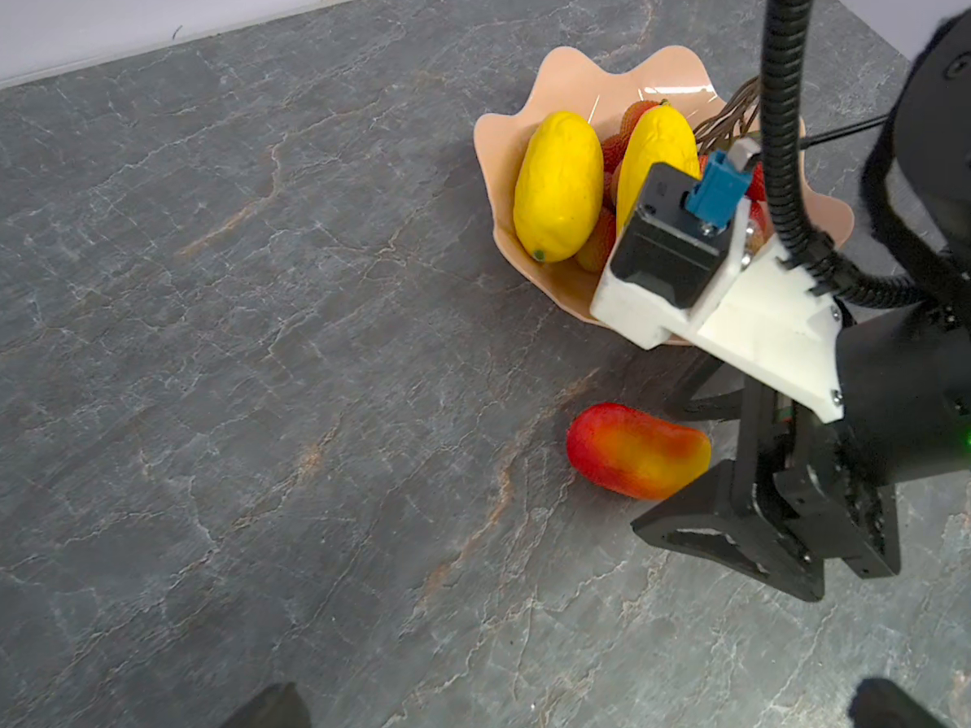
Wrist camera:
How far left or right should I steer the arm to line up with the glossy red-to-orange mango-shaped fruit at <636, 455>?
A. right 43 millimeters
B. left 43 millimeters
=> A.
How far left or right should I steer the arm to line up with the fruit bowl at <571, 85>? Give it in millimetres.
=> Right 10 millimeters
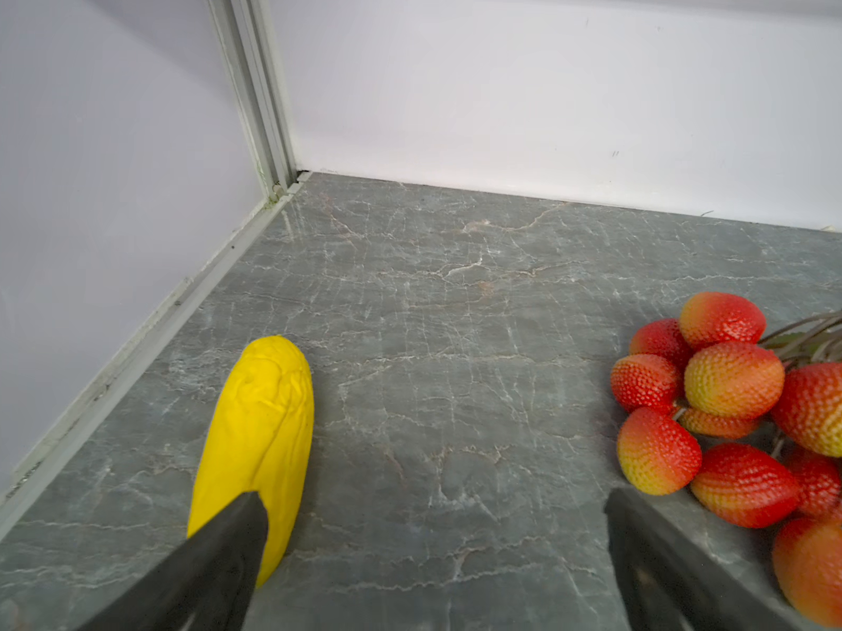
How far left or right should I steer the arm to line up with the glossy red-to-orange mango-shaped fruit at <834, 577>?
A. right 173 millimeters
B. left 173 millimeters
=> A.
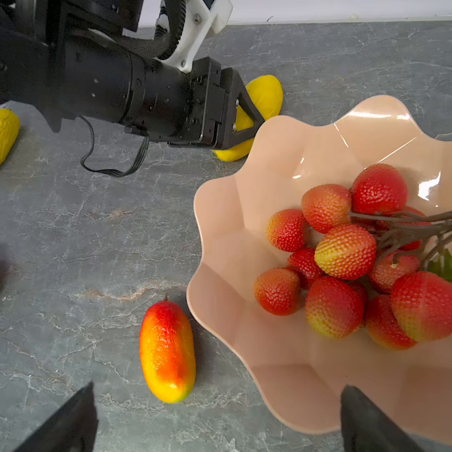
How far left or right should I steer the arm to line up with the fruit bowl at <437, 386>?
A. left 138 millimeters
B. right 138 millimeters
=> B.
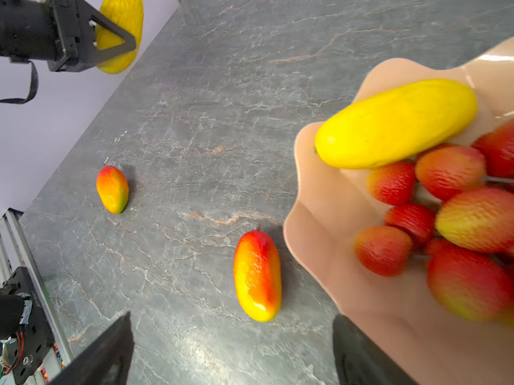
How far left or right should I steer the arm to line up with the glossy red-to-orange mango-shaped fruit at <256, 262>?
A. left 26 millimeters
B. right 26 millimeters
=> B.
